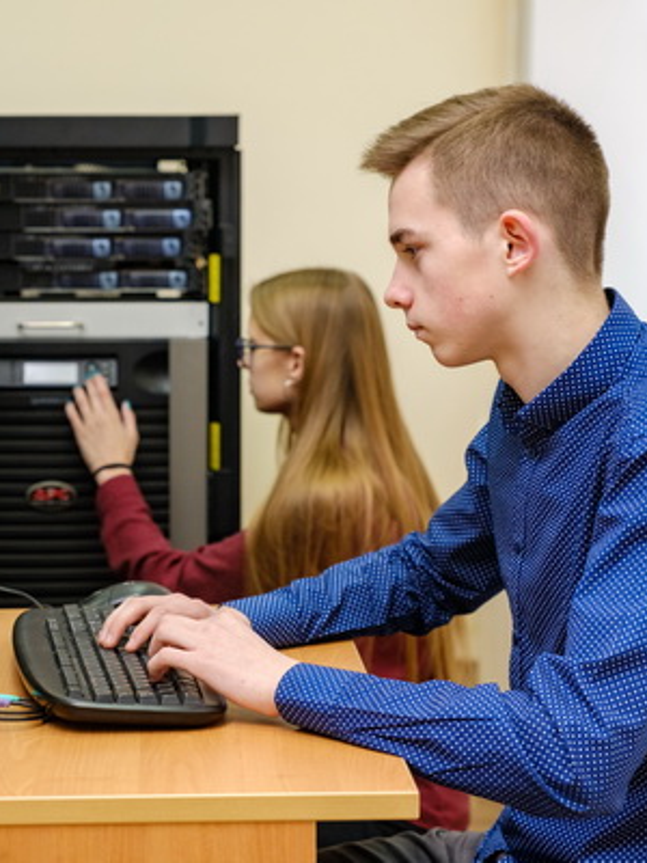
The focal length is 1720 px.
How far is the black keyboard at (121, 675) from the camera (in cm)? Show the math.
Opposite edges: (33, 697), (222, 697)
True span ≈ 17.9 cm
Apparent span = 222 - 33 = 189 px
Depth = focal length * true span / apparent span = 1720 * 17.9 / 189 = 162.9 cm
